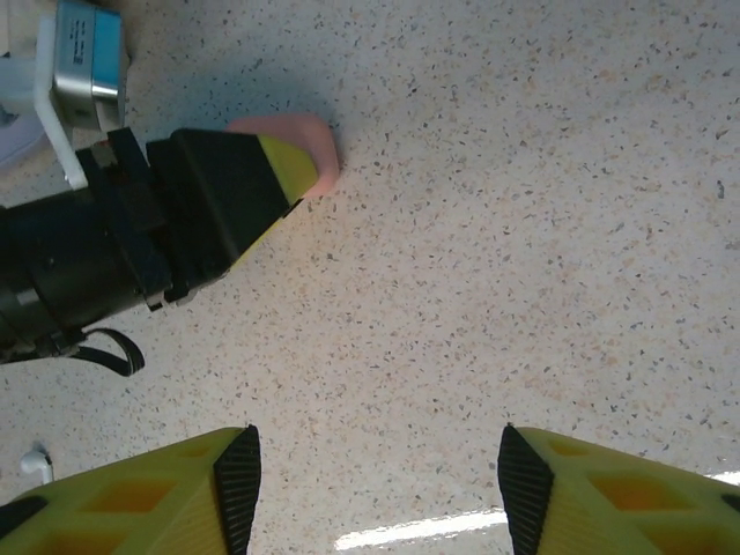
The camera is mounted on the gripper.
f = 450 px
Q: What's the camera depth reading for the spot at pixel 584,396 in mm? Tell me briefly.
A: Its depth is about 219 mm.
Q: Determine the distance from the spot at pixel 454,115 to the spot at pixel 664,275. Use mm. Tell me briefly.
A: Straight line: 127 mm.
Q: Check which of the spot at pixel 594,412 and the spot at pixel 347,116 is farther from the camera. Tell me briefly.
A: Probably the spot at pixel 347,116.
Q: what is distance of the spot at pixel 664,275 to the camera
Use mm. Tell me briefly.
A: Roughly 205 mm from the viewpoint.
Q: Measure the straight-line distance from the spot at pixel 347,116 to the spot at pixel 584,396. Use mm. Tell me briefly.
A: I get 194 mm.
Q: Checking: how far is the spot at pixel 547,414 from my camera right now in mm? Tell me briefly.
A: It's about 226 mm away.
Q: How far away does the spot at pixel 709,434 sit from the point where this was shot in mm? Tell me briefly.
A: Estimated at 202 mm.
